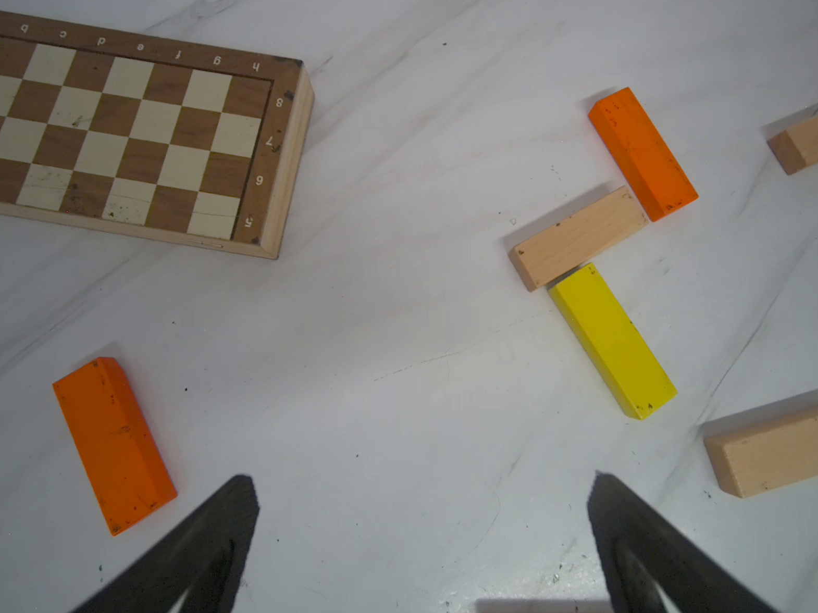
Estimate the actual length of the orange block.

8.8 centimeters

What depth does the camera see the orange block at?

19.5 centimeters

